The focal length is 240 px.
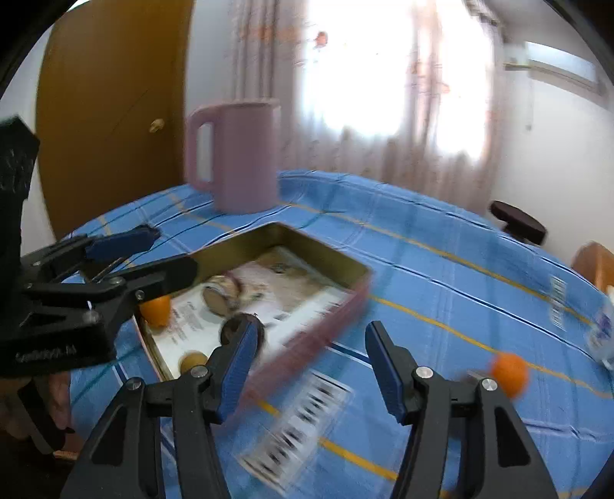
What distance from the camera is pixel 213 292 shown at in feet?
0.664

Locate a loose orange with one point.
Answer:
(508, 374)

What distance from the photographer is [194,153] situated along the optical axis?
13.33 inches

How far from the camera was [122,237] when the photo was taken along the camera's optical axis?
0.135m

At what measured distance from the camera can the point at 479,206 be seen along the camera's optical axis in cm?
184.2

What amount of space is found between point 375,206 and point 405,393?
1.249 feet

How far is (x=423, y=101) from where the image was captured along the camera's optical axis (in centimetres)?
104.8

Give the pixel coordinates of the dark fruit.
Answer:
(234, 329)

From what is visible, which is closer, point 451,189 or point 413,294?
point 413,294

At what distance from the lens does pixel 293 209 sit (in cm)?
44.3

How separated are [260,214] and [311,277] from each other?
206mm

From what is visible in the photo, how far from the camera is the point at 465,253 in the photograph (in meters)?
0.319

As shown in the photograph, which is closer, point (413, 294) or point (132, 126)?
point (413, 294)

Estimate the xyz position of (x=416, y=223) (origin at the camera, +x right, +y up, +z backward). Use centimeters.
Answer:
(18.2, 6.8, -36.6)

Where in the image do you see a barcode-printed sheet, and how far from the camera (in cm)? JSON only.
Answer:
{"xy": [303, 414], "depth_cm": 14.4}

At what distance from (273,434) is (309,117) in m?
1.141

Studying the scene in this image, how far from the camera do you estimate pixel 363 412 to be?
0.146 m

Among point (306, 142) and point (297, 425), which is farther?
point (306, 142)

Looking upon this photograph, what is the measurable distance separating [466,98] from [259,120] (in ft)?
6.085

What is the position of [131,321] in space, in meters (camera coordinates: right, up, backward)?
(-0.187, -0.060, -0.190)
